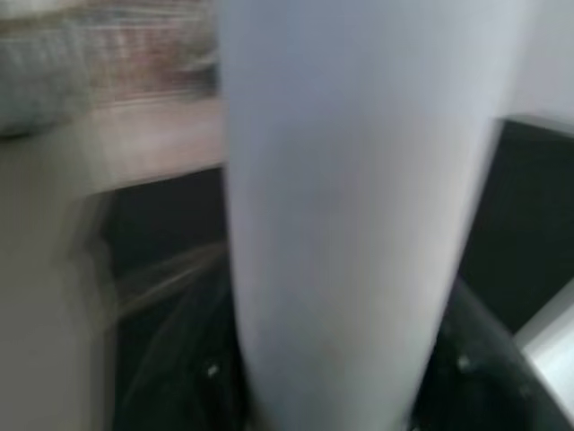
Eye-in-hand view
### Compute the depth of pixel 257,396 in camera coordinates. In cm, please.
Approximately 6.3cm.

### What's the depth of pixel 231,308 in this frame in cm?
Approximately 6.3cm.

### camera to pixel 290,284 distance pls
In cm, please.
Approximately 5.3cm.

### How far away does pixel 259,321 sit from the point where this was shot in cm?
Approximately 5.7cm.

### 3cm: is pixel 408,276 farther than that from the camera?
Yes.

### What's the distance to pixel 428,369 from the camera position in cm?
Approximately 6.2cm.

